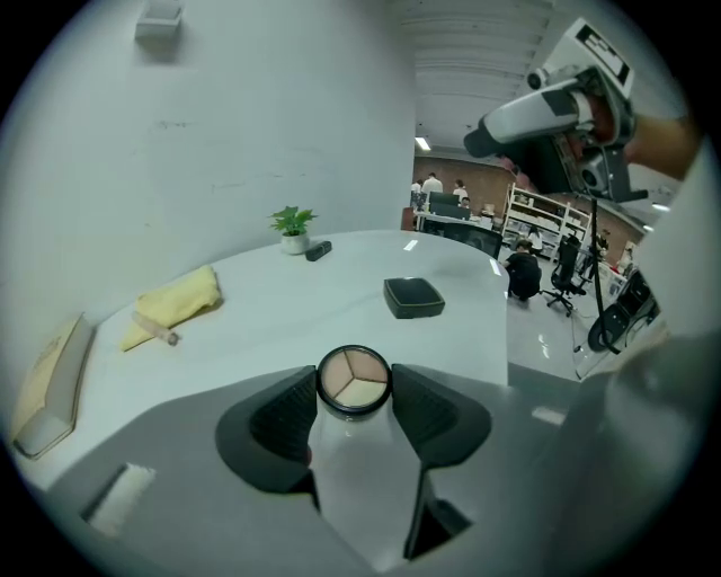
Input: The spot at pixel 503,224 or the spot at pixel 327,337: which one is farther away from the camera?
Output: Seen from the camera, of the spot at pixel 503,224 and the spot at pixel 327,337 the further one is the spot at pixel 503,224.
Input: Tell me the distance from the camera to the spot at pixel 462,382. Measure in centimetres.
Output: The camera is separated from the spot at pixel 462,382 by 12.0 centimetres.
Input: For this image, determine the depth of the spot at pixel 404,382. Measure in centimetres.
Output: The spot at pixel 404,382 lies at roughly 8.6 centimetres from the camera.
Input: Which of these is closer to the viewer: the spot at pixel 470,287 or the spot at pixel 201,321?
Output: Of the two, the spot at pixel 470,287 and the spot at pixel 201,321, the one nearest the camera is the spot at pixel 201,321.
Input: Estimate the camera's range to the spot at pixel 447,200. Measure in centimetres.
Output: The spot at pixel 447,200 lies at roughly 309.6 centimetres from the camera.
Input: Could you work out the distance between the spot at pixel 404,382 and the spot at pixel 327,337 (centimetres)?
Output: A string stretched from the spot at pixel 404,382 to the spot at pixel 327,337 would measure 10.2 centimetres.
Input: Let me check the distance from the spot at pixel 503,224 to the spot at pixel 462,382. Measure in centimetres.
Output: The actual distance between the spot at pixel 503,224 and the spot at pixel 462,382 is close to 558.0 centimetres.
